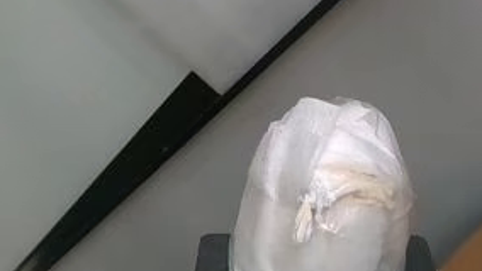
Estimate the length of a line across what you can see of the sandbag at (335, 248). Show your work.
Actual size ≈ 3.9 cm
Edge pixels: (231, 242), (404, 253)
Size in pixels = √((404 - 231)² + (253 - 242)²) = 173 px
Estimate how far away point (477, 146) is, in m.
0.658
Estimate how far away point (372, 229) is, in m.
0.136
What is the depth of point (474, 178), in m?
0.687
